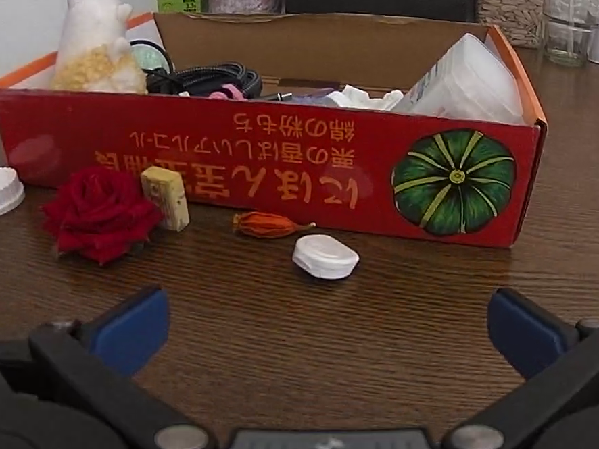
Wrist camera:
### Which way would a fan aimed from the dried orange bud at (266, 223) at the small yellow block at (165, 198) push the air, right or left as seen by the camera?
left

### If the two objects switched spots, which would shift left in the camera's view, the small yellow block at (165, 198) or the dried orange bud at (266, 223)?
the dried orange bud

### Pushed sideways the long way to the frame's border, which border does the white pouch at (466, 84) hit, left or right?
left

### Rejecting the object shown lower in the frame, which of the dried orange bud at (266, 223) or the white pouch at (466, 84) would be chosen?
the white pouch

